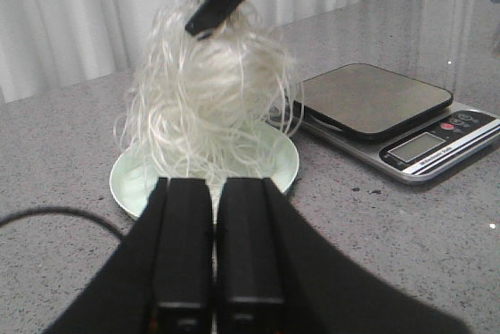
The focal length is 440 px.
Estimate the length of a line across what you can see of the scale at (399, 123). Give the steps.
True size ≈ 19.2 cm
Edge pixels: (308, 79), (465, 156)
Apparent size = √((465 − 308)² + (156 − 79)²) = 175 px
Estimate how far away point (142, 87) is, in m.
0.372
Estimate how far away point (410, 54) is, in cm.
66.5
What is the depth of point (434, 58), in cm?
64.0
